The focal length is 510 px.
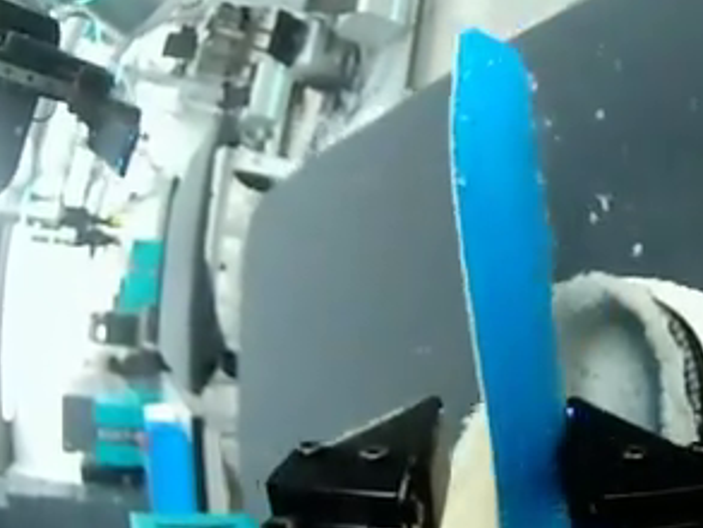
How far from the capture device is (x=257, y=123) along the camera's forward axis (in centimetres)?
316.3

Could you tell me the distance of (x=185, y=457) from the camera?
1295mm

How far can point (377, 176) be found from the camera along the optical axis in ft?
1.17

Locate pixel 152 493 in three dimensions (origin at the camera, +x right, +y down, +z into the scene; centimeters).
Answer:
(-60.9, 63.9, 127.2)

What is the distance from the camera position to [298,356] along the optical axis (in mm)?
453

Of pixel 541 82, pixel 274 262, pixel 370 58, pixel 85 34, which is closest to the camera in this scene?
pixel 541 82

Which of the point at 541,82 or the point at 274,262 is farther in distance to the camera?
the point at 274,262

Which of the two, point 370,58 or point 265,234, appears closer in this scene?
point 265,234

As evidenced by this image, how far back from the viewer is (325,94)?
8.016 feet

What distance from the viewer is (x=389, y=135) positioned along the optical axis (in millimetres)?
349

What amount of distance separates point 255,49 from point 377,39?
6.848 feet

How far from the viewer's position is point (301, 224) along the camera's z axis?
489 millimetres

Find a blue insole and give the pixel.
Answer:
(505, 330)

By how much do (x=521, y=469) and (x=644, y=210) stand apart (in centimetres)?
11.9

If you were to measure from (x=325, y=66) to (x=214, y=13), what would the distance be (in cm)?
156.2

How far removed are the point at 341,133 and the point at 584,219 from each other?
2078mm

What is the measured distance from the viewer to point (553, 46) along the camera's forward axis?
0.21 meters

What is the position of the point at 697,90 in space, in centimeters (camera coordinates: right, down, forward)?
(11.8, -6.1, 13.9)
